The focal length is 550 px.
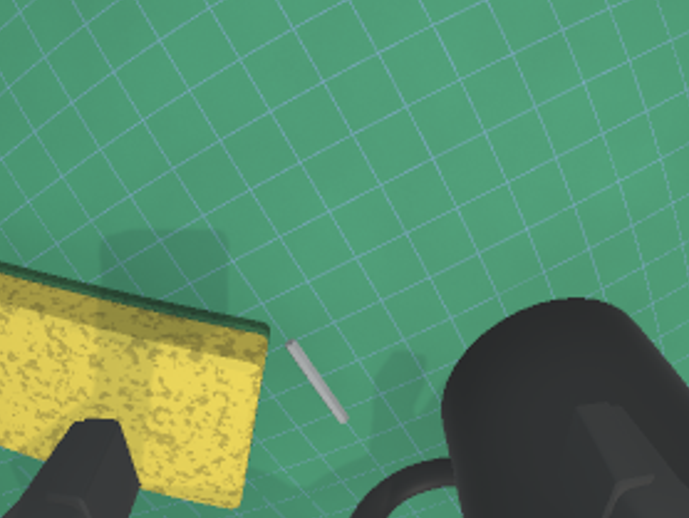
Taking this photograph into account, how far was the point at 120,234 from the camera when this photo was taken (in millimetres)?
151

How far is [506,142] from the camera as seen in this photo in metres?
0.140

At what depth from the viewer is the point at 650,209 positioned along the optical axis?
0.148m

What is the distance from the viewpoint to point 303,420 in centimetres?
17.9

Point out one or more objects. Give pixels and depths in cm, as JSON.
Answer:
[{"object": "sponge", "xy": [115, 368], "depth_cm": 14.1}, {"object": "mug", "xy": [529, 509], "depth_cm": 10.6}]

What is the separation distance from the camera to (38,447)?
15.6cm

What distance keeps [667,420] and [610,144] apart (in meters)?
0.077

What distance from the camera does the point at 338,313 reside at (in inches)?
6.36

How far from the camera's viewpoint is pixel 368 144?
140mm

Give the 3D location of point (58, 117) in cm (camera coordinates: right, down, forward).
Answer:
(-8.1, -3.9, 13.6)

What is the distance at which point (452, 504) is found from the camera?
199mm

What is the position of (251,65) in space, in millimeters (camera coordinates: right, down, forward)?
(-24, -49, 131)
